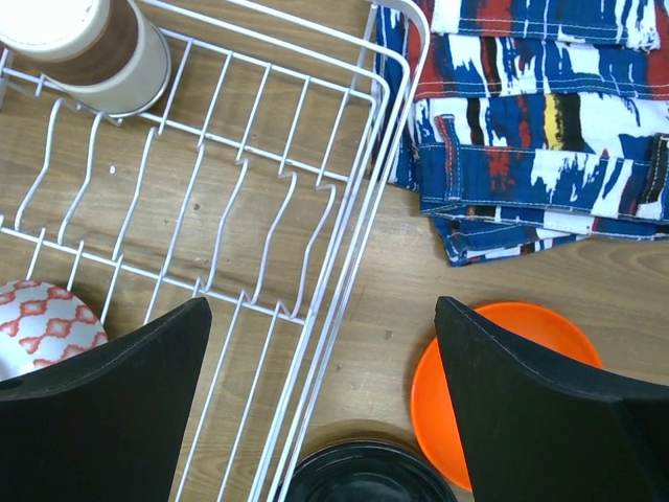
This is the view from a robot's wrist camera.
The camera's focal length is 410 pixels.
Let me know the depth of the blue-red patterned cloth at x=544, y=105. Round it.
11 inches
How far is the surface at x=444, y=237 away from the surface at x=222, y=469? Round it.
10 inches
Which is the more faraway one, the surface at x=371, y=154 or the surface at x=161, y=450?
the surface at x=371, y=154
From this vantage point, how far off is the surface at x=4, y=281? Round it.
12 inches
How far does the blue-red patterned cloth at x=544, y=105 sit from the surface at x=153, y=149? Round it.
11 inches
